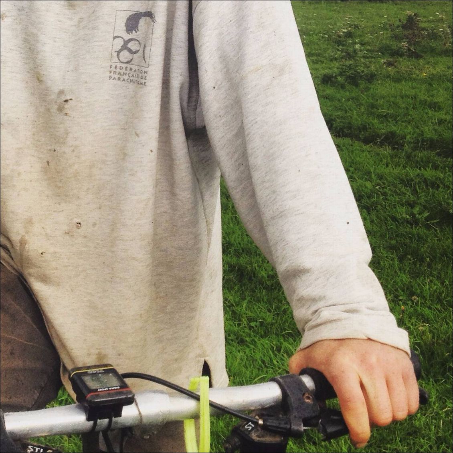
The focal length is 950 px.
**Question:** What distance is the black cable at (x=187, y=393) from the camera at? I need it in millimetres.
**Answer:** Roughly 848 mm from the viewpoint.

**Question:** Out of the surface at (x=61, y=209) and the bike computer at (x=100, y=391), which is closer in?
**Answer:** Going with the bike computer at (x=100, y=391).

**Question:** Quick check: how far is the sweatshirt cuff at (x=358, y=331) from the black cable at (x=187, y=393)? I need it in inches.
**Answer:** Roughly 6.5 in.

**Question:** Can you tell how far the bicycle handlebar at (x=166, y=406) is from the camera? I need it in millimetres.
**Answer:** 849 mm from the camera.

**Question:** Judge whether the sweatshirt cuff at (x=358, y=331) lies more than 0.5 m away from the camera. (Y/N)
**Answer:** Y.

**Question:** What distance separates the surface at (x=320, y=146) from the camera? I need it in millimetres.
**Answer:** Depth: 957 mm.

